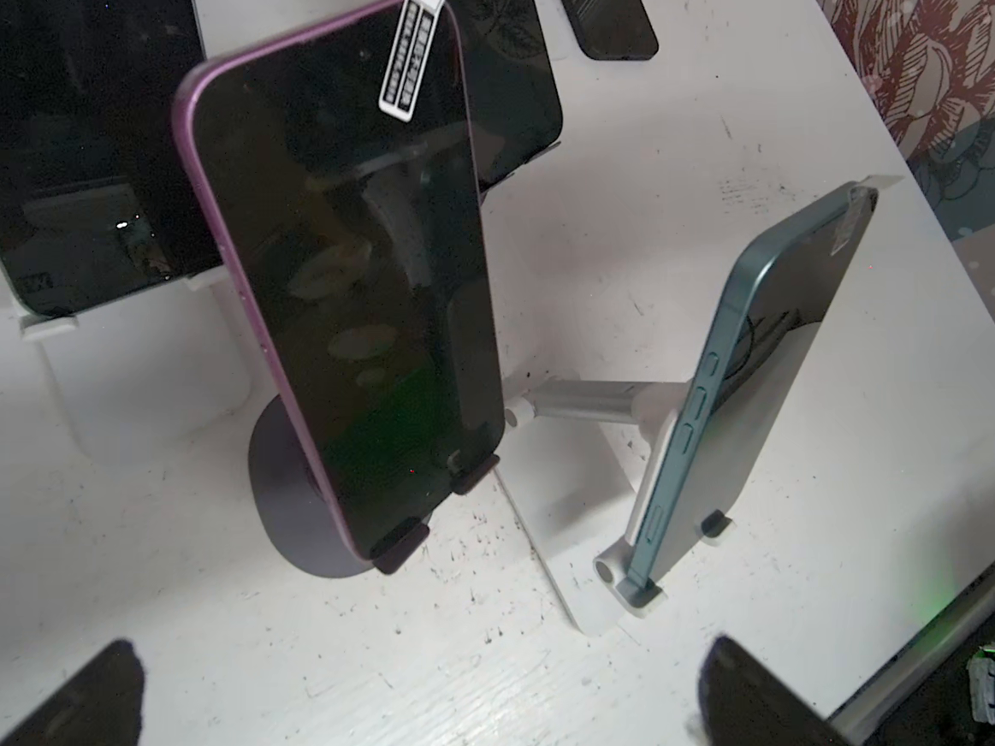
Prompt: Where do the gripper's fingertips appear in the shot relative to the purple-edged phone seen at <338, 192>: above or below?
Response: below

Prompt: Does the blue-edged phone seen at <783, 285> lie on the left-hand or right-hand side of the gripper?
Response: right

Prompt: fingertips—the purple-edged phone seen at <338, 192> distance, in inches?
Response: about 3.6 in

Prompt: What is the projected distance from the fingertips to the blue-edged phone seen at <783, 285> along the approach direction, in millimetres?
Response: about 85 mm

